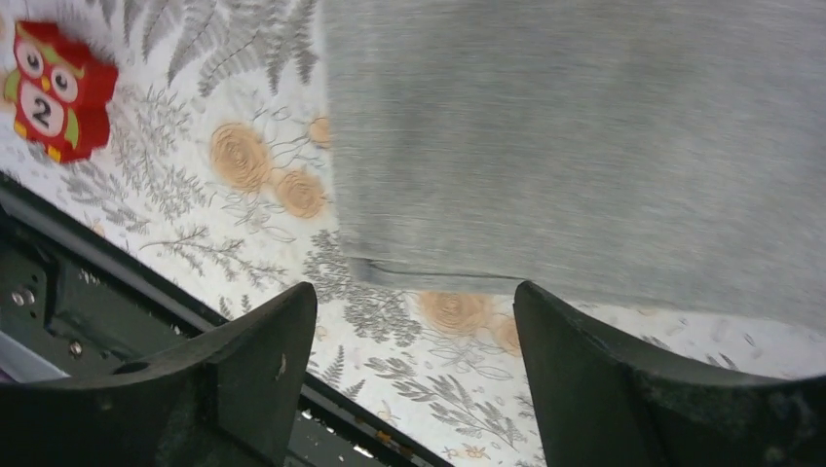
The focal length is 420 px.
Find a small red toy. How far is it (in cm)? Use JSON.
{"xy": [58, 89], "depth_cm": 23.2}
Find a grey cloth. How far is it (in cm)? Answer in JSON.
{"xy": [581, 138], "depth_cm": 18.6}
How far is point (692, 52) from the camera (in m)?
0.164
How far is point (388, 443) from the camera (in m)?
0.295
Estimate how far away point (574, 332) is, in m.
0.095
